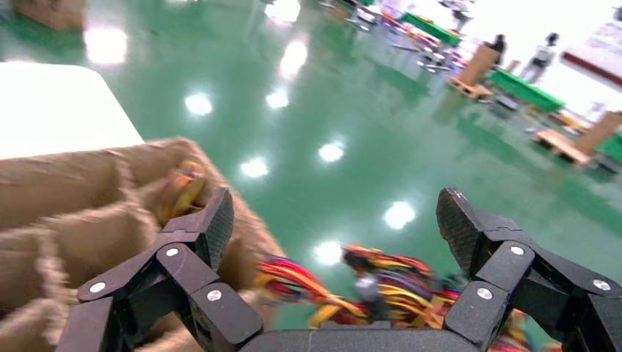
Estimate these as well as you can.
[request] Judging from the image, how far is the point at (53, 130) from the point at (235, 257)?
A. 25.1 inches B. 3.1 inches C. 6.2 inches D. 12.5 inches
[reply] A. 25.1 inches
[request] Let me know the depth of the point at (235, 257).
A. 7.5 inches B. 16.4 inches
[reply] B. 16.4 inches
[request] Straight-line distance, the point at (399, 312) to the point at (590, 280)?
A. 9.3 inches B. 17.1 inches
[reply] A. 9.3 inches
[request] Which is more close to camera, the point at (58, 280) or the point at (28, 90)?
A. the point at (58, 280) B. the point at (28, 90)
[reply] A. the point at (58, 280)
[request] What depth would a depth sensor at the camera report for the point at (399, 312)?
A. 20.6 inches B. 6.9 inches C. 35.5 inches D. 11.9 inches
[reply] D. 11.9 inches
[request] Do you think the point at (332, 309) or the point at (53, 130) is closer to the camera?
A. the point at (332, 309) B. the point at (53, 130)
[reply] A. the point at (332, 309)
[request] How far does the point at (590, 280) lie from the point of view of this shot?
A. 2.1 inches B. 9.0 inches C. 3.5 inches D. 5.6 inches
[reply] C. 3.5 inches
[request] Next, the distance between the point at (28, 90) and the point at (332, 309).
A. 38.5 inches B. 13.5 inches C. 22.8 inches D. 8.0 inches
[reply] A. 38.5 inches
